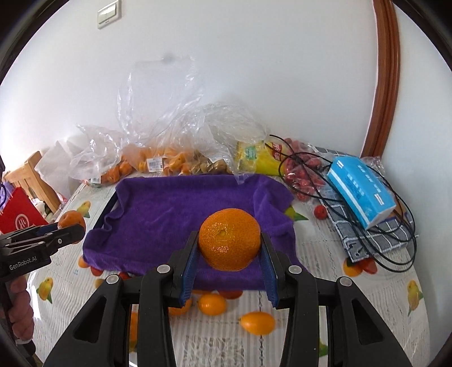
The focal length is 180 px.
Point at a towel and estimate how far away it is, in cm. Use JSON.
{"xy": [156, 216], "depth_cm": 31.9}
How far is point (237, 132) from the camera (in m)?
0.337
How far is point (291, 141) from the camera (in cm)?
43.7
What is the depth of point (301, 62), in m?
0.323
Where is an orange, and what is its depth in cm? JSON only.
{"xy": [229, 235], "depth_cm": 9.6}
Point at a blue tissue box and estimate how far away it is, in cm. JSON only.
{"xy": [369, 199], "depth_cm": 23.6}
